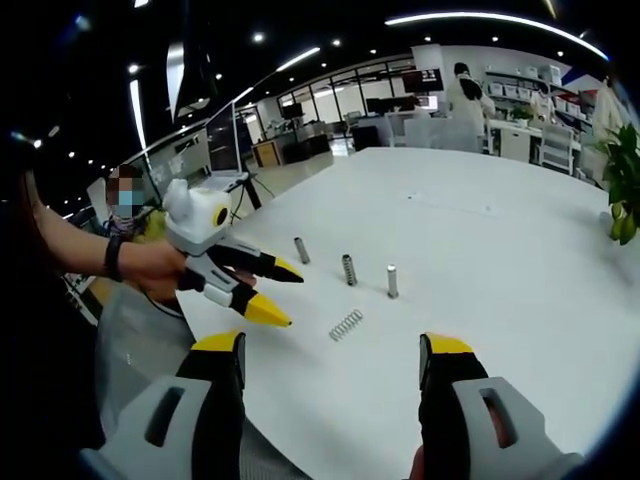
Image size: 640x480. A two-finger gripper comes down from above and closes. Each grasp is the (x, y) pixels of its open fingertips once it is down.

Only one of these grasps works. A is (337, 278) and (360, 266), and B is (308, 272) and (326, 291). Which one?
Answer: A

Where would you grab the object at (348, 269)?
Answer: [[340, 262], [360, 281]]

